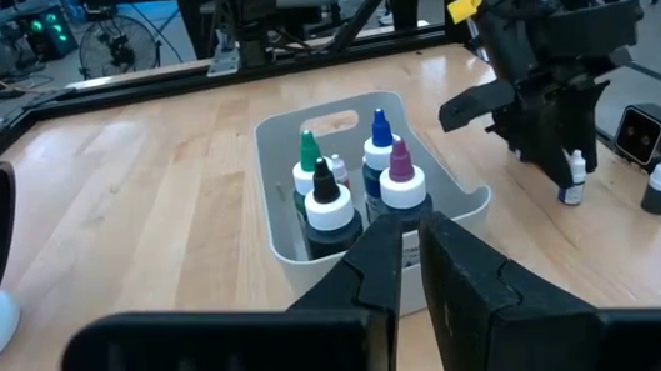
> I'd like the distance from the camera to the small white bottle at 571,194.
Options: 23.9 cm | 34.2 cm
34.2 cm
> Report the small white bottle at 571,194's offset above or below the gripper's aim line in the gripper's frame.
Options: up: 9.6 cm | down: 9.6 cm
down: 9.6 cm
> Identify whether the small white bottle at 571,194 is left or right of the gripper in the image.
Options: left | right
right
